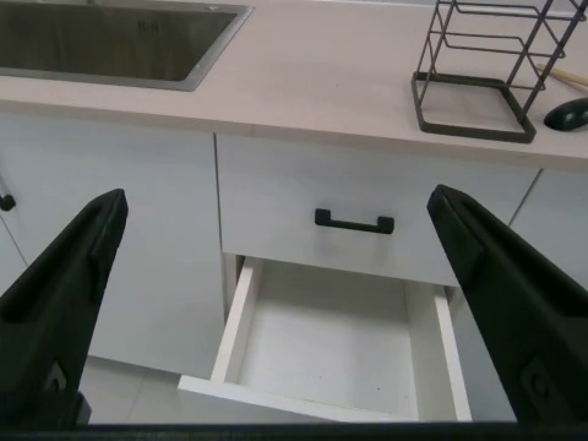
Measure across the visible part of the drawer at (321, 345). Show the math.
Actual size ≈ 33.1 cm
Opposite edges: (224, 331), (458, 365)
Apparent size = √((458 − 224)² + (365 − 331)²) = 236 px
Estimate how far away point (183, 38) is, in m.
0.841
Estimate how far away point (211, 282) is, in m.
0.682
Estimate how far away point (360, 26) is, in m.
0.763
